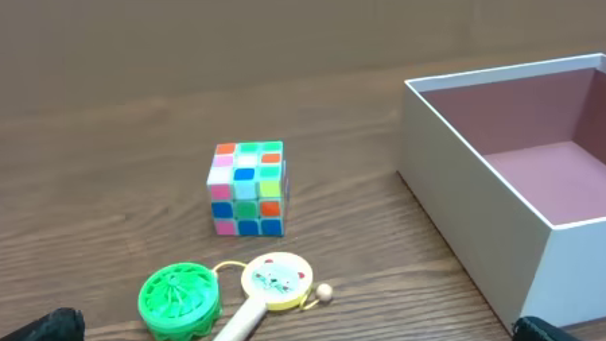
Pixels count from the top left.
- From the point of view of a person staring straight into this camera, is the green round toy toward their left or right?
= right
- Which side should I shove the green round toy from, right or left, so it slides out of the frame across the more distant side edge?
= left
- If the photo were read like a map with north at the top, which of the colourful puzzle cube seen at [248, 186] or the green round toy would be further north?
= the colourful puzzle cube
